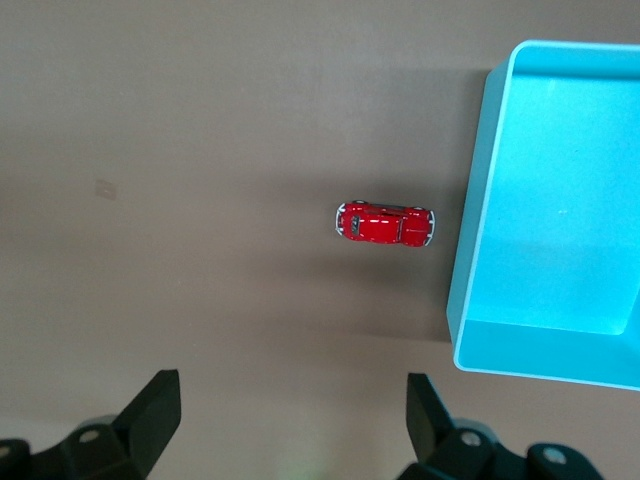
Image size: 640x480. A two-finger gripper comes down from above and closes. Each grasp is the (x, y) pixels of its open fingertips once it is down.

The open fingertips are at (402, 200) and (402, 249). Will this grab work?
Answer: Yes

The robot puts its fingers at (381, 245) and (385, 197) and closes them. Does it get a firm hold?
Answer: Yes

